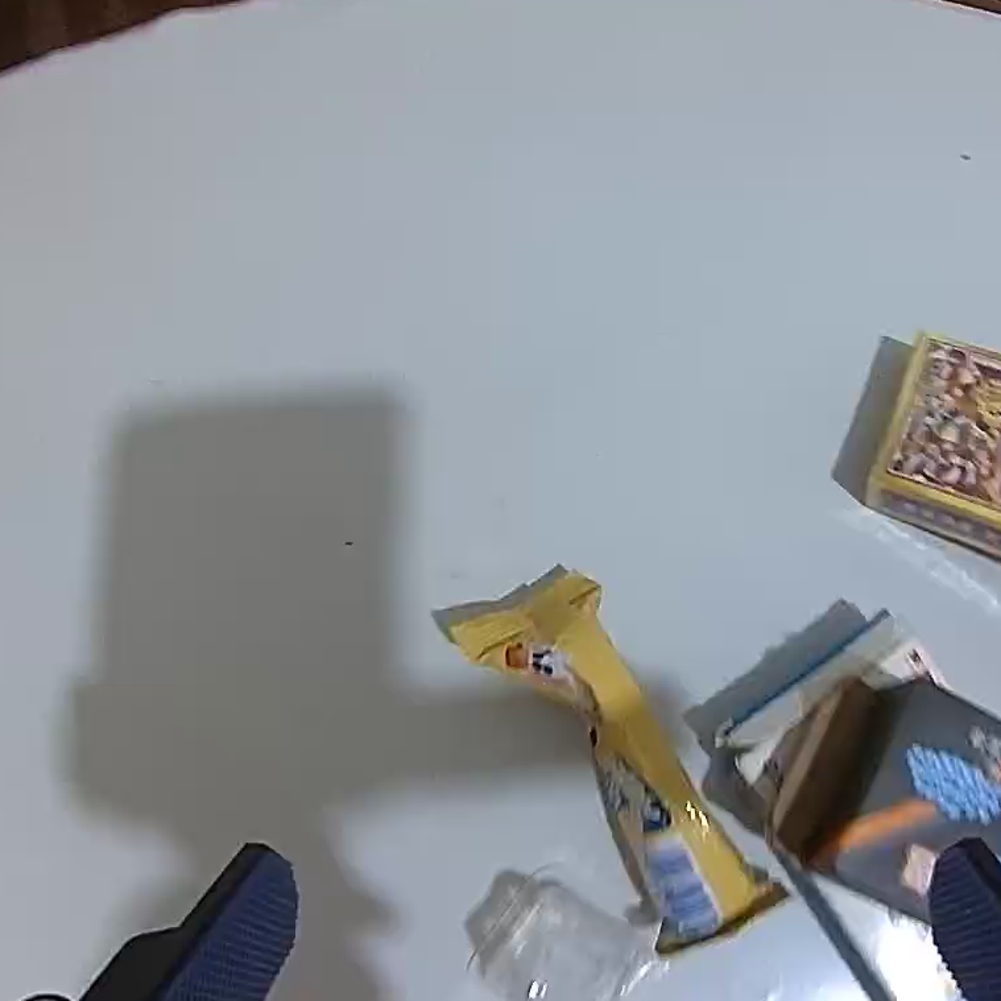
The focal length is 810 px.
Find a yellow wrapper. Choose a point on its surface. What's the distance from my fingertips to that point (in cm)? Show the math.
Where the fingertips would meet: pixel (609, 833), depth ≈ 13.1 cm
Yellow wrapper: pixel (547, 636), depth ≈ 19.5 cm
Forward = object depth - fingertip depth = 19.5 - 13.1 = 6.4 cm
Right of the fingertips ≈ -1.5 cm
Down from the fingertips ≈ -3.1 cm
Straight-line distance = sqrt(forward^2 + right^2 + down^2) = sqrt(6.4^2 + (-1.5)^2 + (-3.1)^2) = 7.3 cm
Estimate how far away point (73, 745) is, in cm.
21.1
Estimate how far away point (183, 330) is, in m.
0.242
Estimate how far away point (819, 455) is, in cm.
24.0
